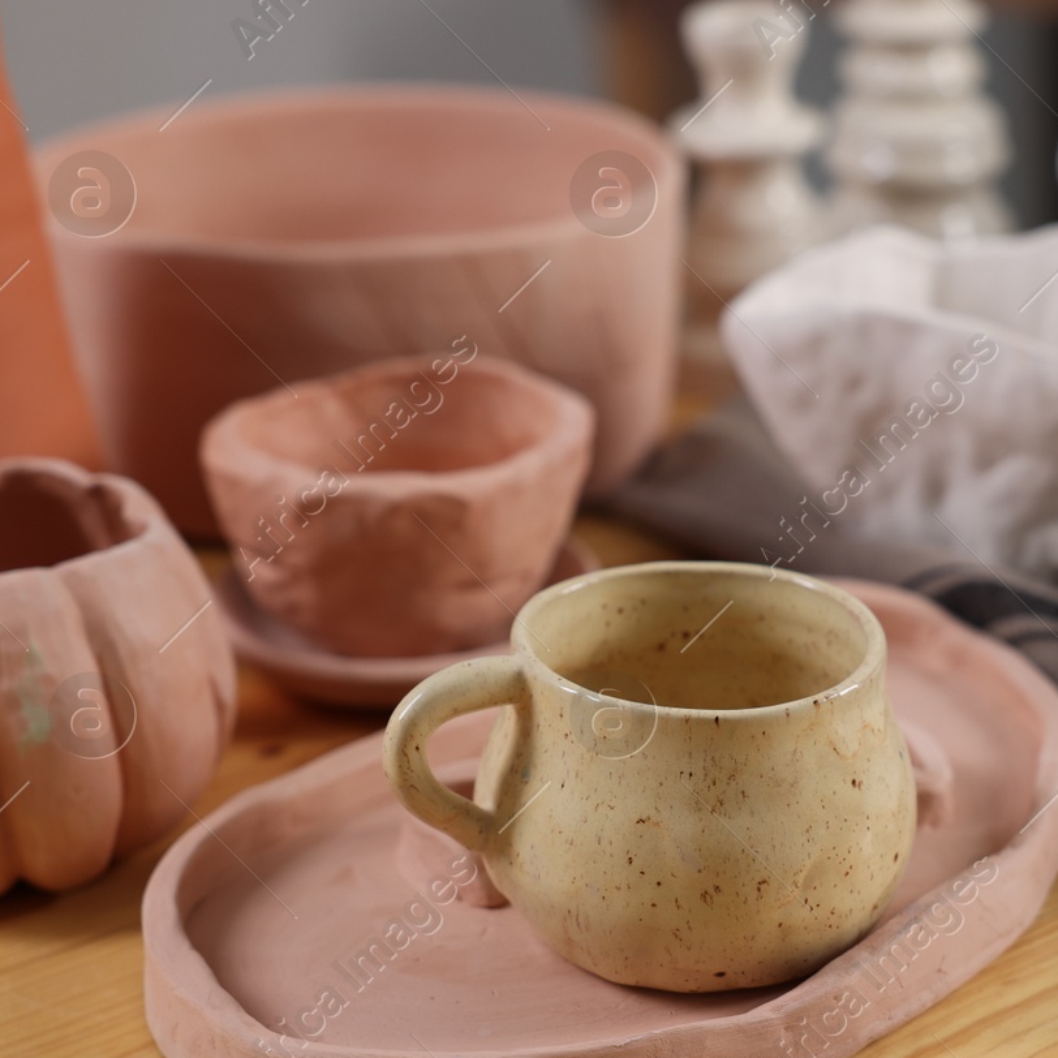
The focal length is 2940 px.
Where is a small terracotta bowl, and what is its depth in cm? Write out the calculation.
Position in the image: (398, 499)
Opposite edges: (223, 528), (585, 469)
Size in pixels = sqrt((585 - 223)**2 + (528 - 469)**2) = 367 px
Physical size ~ 9.6 cm
Depth = focal length * physical size / size in pixels = 2940 * 9.6 / 367 = 76.9 cm
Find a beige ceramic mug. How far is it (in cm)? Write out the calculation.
Position in the image: (682, 772)
Opposite edges: (390, 726), (915, 809)
Size in pixels = sqrt((915 - 390)**2 + (809 - 726)**2) = 532 px
Physical size ~ 11.8 cm
Depth = focal length * physical size / size in pixels = 2940 * 11.8 / 532 = 65.2 cm
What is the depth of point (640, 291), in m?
0.878
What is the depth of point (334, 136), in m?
0.965
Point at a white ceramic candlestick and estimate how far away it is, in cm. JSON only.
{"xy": [742, 166], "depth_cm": 99.2}
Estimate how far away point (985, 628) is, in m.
0.799
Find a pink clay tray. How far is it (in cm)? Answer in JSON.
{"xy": [527, 1032], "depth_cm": 65.3}
